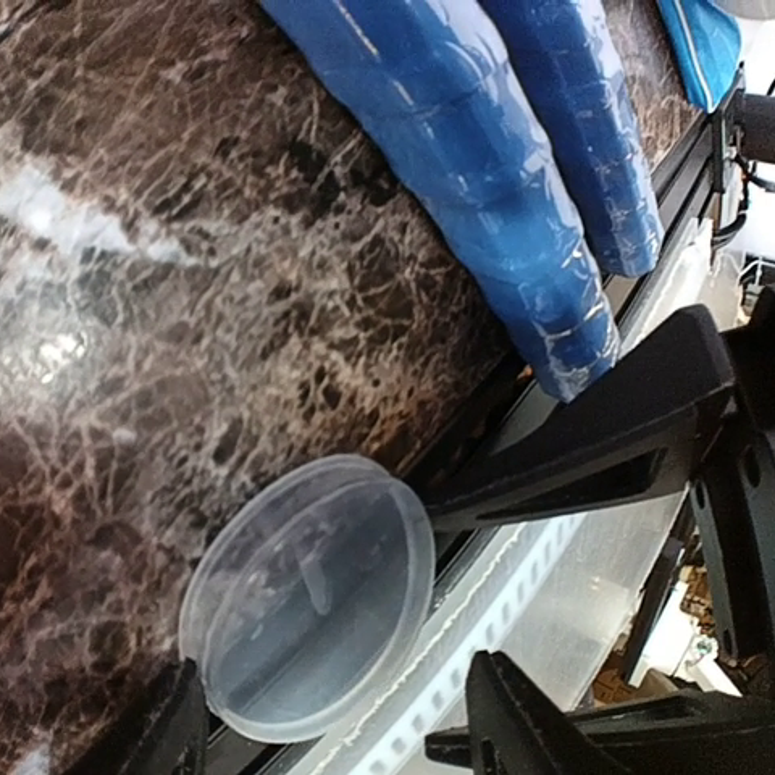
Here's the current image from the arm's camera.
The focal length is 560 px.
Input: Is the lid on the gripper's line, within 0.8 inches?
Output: Yes.
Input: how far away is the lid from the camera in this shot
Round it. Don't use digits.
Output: Four inches.
